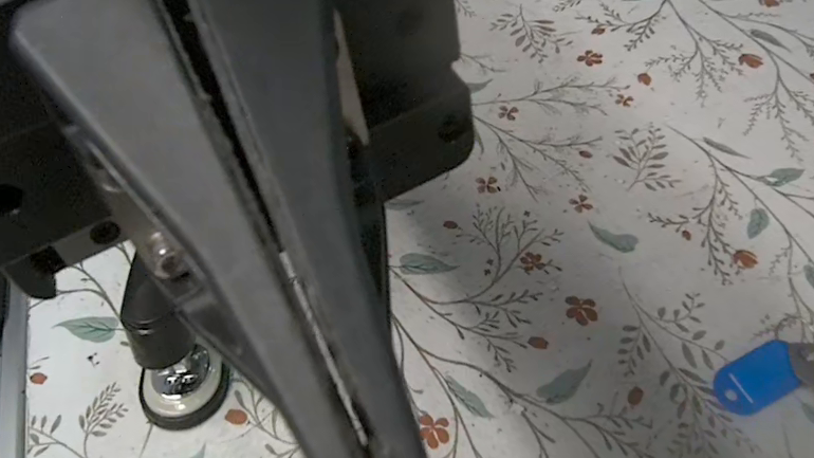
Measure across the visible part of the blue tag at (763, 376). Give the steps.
Real span ≈ 4.0 cm
Opposite edges: (719, 401), (791, 361)
Apparent span = √((791 - 719)² + (401 - 361)²) = 82 px
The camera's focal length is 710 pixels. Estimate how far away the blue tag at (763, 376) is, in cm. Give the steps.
Depth = focal length × real span / apparent span = 710 × 4.0 / 82 = 34.6 cm
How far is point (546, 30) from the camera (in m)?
0.519
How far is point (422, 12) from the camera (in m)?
0.144
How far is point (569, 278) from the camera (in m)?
0.372
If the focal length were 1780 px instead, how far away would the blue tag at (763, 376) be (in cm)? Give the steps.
Depth = focal length × real span / apparent span = 1780 × 4.0 / 82 = 86.8 cm
